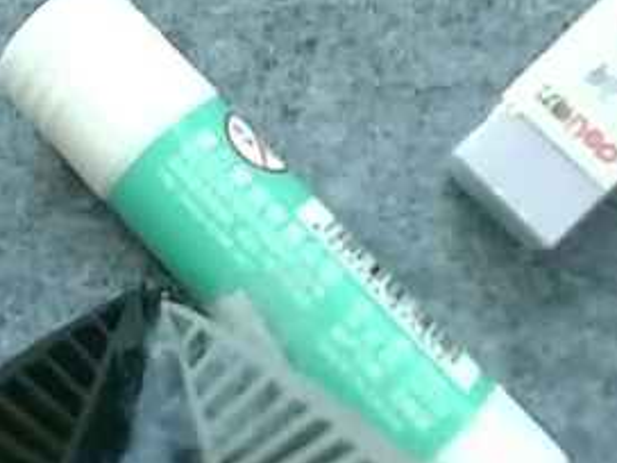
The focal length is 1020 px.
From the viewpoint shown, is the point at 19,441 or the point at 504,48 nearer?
the point at 19,441

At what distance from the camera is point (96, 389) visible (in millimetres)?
108

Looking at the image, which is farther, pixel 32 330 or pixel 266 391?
pixel 32 330

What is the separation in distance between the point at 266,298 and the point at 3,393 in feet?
0.103

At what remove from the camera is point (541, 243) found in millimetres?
122

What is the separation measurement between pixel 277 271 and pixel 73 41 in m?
0.037

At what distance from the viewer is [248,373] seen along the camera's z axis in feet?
0.366

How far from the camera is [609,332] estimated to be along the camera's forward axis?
13.6cm

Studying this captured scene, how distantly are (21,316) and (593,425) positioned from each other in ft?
0.245

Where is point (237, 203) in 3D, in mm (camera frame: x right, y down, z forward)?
(-8, -3, 119)

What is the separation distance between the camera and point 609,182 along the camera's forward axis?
0.120 metres

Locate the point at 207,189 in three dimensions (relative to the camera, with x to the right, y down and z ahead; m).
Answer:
(-0.012, -0.005, 0.119)

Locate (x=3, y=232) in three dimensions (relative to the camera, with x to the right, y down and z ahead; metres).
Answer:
(-0.042, 0.000, 0.137)

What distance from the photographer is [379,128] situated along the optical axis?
0.447ft

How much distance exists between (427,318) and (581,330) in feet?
0.077

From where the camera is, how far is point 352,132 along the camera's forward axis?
0.136 meters

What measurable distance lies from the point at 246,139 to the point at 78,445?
0.042 meters

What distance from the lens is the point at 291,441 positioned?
10.0 cm

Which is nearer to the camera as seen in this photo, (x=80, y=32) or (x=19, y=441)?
(x=19, y=441)

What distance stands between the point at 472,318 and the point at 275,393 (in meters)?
0.038

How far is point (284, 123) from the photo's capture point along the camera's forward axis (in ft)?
0.448
